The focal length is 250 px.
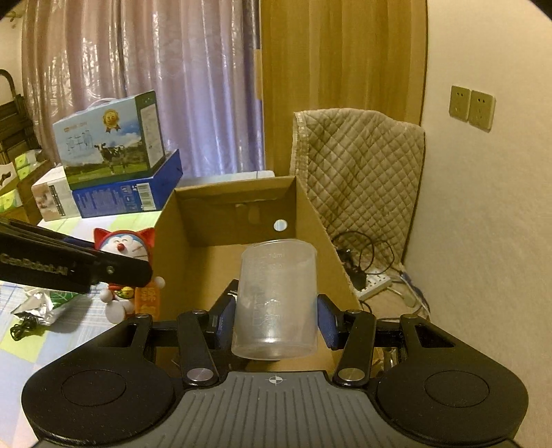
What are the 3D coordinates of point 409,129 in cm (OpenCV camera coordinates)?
(40.6, -32.8, 65.3)

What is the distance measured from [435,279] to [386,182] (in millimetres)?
337

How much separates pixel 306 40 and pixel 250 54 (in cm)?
81.4

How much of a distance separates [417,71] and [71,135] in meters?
0.98

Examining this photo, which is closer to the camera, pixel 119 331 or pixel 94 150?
pixel 119 331

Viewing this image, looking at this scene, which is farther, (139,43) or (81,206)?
(139,43)

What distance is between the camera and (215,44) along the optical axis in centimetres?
112.7

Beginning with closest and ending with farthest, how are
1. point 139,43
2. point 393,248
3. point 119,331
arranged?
point 119,331
point 393,248
point 139,43

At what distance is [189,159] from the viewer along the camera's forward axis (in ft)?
5.11

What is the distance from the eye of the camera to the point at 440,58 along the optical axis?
0.49 m

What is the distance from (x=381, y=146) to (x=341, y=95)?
0.611ft

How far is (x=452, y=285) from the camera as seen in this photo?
595 millimetres

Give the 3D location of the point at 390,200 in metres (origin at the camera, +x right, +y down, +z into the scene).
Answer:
(0.366, -0.120, 0.758)

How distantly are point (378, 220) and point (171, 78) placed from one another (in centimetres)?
138.5

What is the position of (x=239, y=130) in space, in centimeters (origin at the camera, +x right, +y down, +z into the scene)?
(-20.5, -63.6, 142.2)

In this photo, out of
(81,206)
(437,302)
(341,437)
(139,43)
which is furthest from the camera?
(139,43)

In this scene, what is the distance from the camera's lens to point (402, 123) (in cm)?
65.3

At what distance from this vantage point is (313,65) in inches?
23.02

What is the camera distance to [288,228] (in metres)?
0.48

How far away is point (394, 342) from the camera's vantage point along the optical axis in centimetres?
7.7

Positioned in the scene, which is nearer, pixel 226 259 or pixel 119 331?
pixel 119 331

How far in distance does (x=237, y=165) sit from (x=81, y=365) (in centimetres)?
160.6

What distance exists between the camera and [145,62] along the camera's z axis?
1146 millimetres
